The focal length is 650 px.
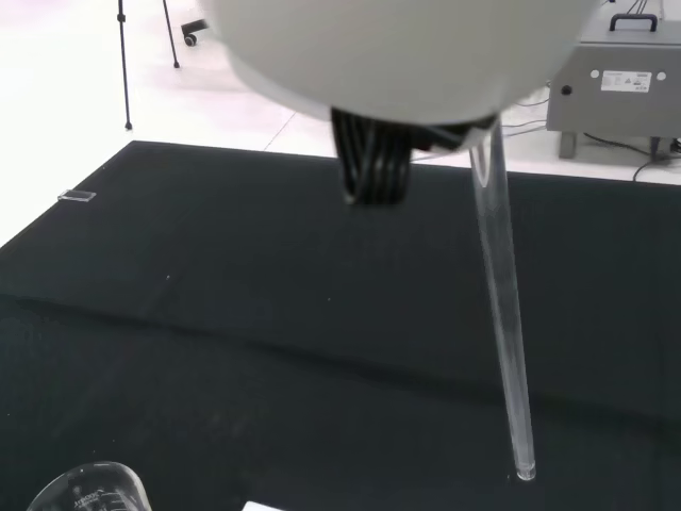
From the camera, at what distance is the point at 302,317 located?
61.5 centimetres

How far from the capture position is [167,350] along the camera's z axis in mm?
596

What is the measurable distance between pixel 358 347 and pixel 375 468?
124 mm

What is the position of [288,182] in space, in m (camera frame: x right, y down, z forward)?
(-0.069, -0.094, 0.819)

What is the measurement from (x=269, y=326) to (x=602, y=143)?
2053 millimetres

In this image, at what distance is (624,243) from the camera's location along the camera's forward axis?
0.658 metres

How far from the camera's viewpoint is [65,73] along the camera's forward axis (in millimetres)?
3236

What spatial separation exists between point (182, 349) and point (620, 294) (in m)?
0.404

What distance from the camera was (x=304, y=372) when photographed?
0.559m

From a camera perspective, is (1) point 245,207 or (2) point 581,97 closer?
(1) point 245,207

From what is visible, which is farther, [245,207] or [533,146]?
[533,146]

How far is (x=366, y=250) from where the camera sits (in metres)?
0.689

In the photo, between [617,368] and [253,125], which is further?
[253,125]

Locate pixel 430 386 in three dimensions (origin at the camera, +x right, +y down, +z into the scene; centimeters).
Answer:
(7.1, 10.7, 53.4)

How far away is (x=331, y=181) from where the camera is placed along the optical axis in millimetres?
812

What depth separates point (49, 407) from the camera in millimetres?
555

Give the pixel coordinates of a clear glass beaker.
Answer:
(88, 491)

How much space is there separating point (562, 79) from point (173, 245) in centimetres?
170.4
